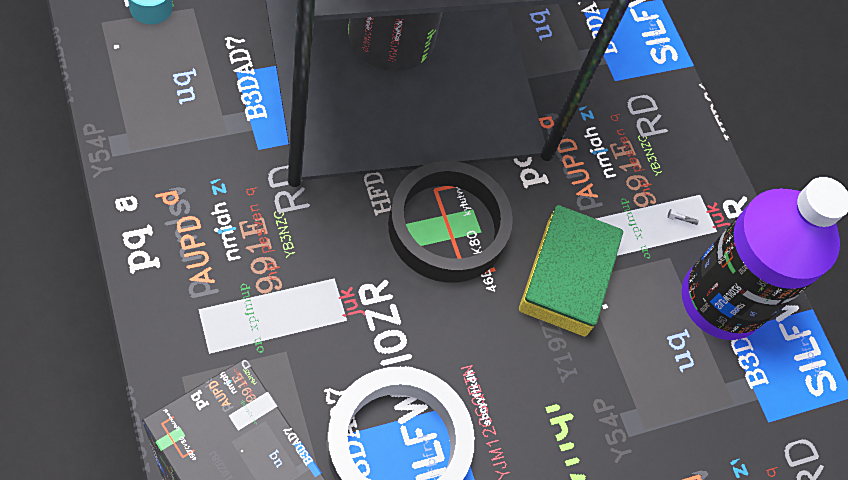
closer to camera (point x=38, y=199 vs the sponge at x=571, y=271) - the sponge at x=571, y=271
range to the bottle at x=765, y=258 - 0.7 meters
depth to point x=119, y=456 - 1.3 meters
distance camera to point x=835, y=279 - 1.6 meters
